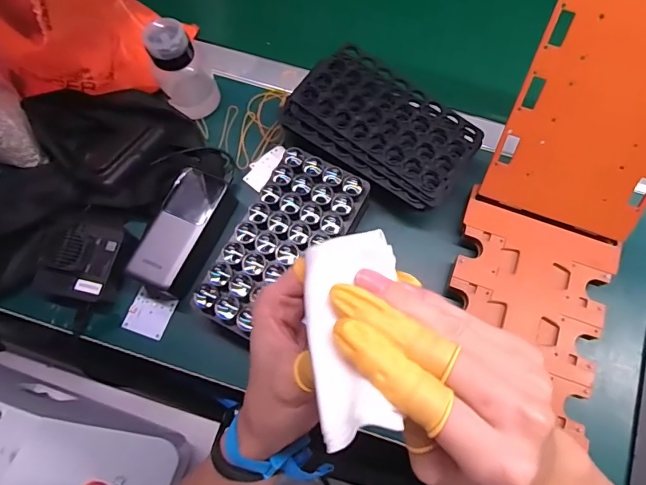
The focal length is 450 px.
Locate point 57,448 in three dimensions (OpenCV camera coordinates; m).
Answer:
(-0.265, 0.206, 0.498)

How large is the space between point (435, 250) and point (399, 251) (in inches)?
1.69

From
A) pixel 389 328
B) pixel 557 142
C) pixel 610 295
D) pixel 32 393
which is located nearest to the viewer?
pixel 389 328

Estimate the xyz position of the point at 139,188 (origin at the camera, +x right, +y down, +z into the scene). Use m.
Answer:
(-0.200, -0.061, 0.517)

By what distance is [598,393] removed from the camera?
0.461 meters

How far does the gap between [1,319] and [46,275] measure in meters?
0.092

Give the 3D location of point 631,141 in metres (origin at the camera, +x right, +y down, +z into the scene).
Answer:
(0.296, -0.097, 0.401)

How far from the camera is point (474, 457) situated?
0.592 ft

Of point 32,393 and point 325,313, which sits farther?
point 32,393

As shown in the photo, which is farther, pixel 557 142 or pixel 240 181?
pixel 240 181

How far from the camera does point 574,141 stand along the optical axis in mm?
420

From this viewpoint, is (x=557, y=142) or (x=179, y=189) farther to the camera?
(x=179, y=189)

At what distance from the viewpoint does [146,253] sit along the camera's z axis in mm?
478

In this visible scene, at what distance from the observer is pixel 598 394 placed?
0.460 meters

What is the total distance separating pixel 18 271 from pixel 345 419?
0.458m

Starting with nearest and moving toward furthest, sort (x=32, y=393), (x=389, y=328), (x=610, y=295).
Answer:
(x=389, y=328)
(x=610, y=295)
(x=32, y=393)

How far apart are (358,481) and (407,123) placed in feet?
1.413

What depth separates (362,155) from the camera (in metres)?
0.481

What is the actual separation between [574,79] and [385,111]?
0.622ft

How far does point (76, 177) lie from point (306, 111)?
0.255 m

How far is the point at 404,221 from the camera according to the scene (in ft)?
1.737

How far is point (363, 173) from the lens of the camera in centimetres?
48.3

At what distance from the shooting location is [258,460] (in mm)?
298
